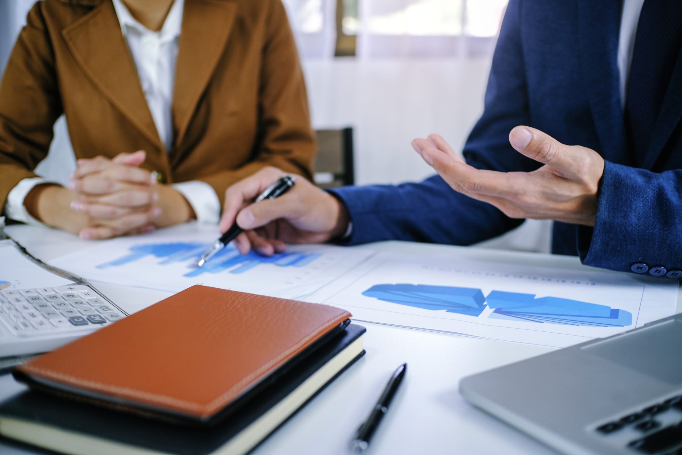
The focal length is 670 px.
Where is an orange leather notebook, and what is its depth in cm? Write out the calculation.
Pixel: (187, 351)
Endpoints: (20, 378), (348, 318)
Span in the image = √((348 − 20)² + (378 − 318)²) = 333 px
Real span ≈ 20.0 cm
Depth = focal length × real span / span in the image = 670 × 20.0 / 333 = 40.2 cm
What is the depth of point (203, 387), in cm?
37.4
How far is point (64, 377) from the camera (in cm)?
38.3
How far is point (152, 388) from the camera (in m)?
0.373
